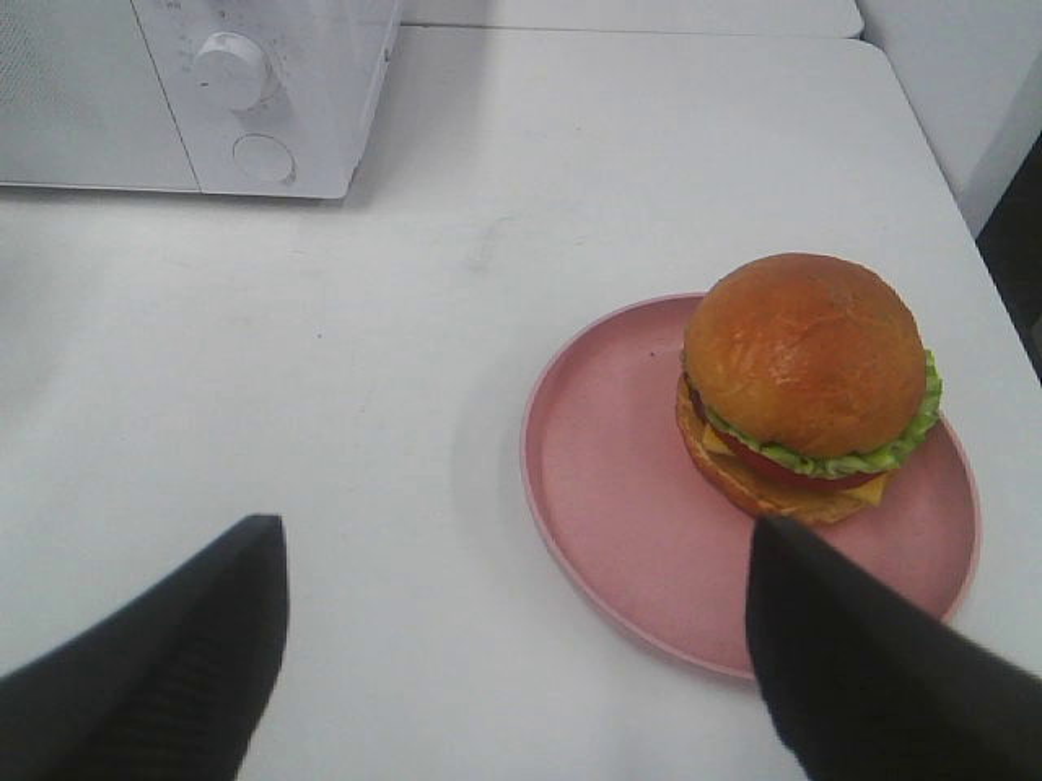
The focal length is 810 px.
Query: What is the camera-relative position of the round knob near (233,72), in centimeters, with the axes x right, y down, z forward?
Result: (-15.1, -15.1, 43.1)
Query: camera frame is x right, y down, z forward. where is the burger, in centimeters?
Result: (11.7, 1.2, 33.4)
Query: Please provide the camera-relative position of the round button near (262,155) as an (x, y, z) triple in centimeters, using the convention x right, y down, z forward.
Result: (-15.6, -12.3, 49.2)
